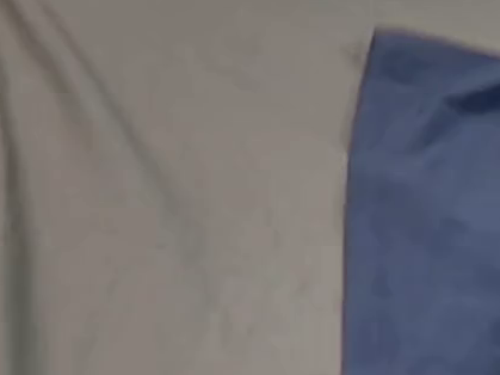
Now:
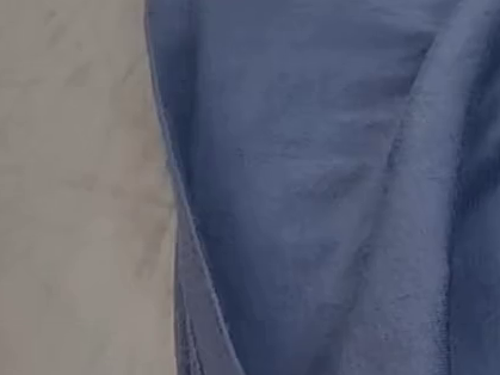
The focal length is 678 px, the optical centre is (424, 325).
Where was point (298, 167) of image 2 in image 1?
out of view
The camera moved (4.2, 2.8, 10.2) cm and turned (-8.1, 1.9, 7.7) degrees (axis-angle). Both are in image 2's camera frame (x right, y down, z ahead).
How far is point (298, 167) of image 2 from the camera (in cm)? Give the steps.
Match in image 1: out of view, so can't triangulate
Depth by eye: about 17.2 cm
